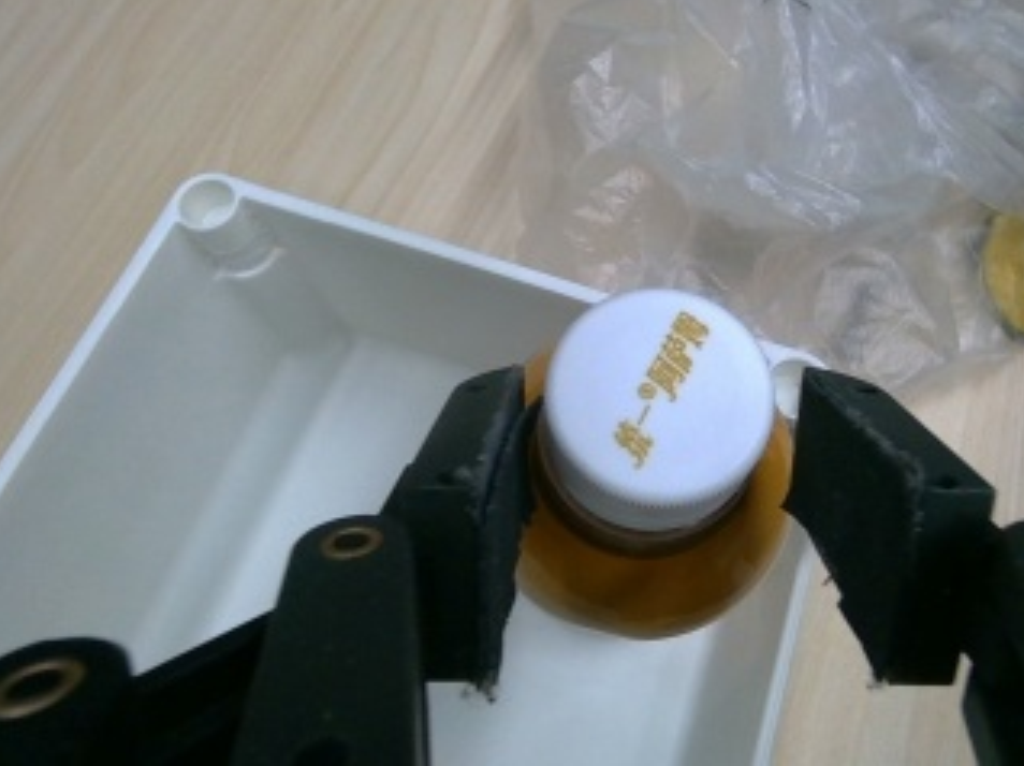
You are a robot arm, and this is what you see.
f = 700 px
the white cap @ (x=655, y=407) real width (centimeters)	3
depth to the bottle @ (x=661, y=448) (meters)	0.08
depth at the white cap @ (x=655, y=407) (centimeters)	8
